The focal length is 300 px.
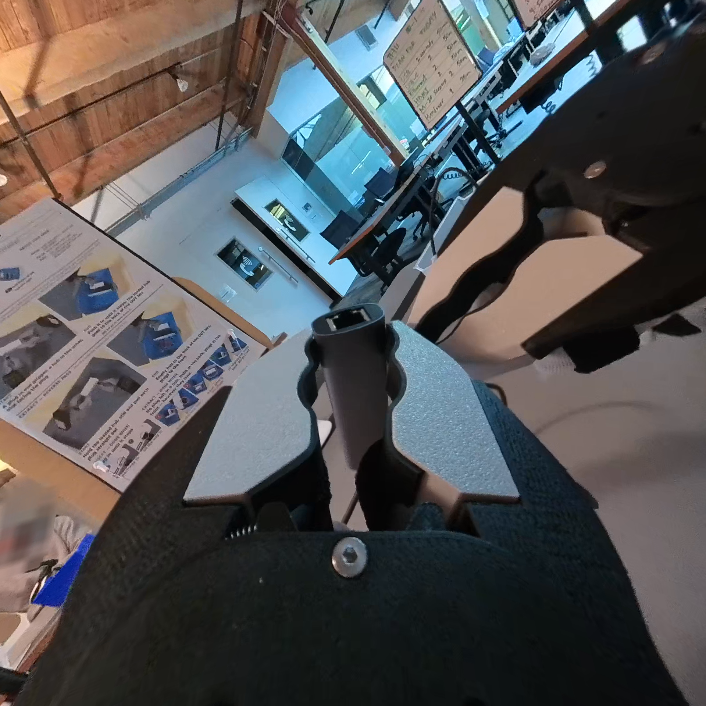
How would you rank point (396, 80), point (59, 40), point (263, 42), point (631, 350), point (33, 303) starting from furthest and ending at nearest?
point (263, 42), point (59, 40), point (396, 80), point (33, 303), point (631, 350)

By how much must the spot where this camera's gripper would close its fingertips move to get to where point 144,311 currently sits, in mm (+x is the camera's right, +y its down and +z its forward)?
(-332, -56, 329)

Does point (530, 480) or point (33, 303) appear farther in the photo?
point (33, 303)

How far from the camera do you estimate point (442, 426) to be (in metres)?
0.078

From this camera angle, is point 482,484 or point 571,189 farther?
point 571,189

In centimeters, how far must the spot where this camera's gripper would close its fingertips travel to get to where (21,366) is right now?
53.0

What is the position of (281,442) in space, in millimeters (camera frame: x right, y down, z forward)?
(-18, 22, 74)

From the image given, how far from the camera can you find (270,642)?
0.041 meters

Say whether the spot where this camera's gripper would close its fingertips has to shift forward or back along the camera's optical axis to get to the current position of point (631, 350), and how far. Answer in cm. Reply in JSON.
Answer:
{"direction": "back", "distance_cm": 3.6}

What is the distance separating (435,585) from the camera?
0.046 meters

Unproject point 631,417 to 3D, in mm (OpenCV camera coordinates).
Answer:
(185, 43, 197)

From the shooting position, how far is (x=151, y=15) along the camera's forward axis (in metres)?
2.738

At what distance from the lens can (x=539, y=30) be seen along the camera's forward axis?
4390mm

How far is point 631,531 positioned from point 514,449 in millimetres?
161

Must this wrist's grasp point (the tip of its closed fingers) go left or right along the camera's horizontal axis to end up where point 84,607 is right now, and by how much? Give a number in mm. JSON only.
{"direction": "left", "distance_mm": 42}

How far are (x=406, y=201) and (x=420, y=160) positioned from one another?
1.635 ft

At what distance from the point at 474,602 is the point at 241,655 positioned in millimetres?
34

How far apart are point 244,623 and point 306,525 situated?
0.730 feet

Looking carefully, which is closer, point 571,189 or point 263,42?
point 571,189

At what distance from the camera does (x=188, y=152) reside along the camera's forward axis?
4.471 metres

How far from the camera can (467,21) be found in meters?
4.324

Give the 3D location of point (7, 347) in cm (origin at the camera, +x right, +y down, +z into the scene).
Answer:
(-47.9, -0.8, 41.1)

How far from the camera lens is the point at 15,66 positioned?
219.7cm

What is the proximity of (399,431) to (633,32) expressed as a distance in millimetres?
2577

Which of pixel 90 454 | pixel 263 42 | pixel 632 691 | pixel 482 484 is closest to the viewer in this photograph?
pixel 632 691

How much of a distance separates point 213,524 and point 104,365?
510 mm

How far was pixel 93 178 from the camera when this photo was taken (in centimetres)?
339.8
